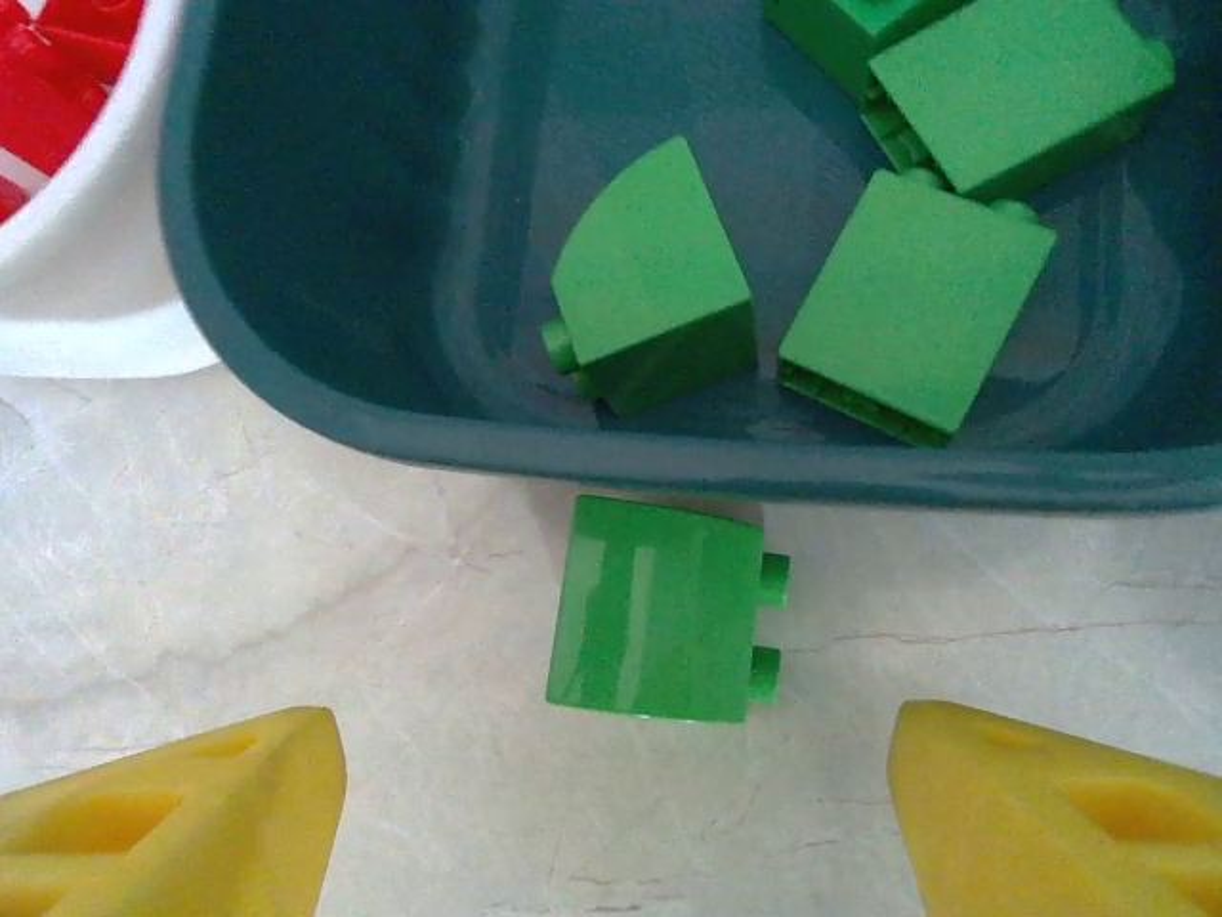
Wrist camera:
Prompt: If this photo were mirrored left-to-right, would the green lego @ (663, 591) then appear to the right of the square green brick @ (1003, 96)?
Response: yes

Prompt: If this photo were mirrored by mistake, on which side of the square green brick @ (1003, 96) would the green lego @ (663, 591) appear, left or right?
Response: right

Prompt: Reading the image line by line, starting at the top like a page of text, which of the square green brick @ (1003, 96) or the green lego @ (663, 591) comes earlier?
Response: the square green brick

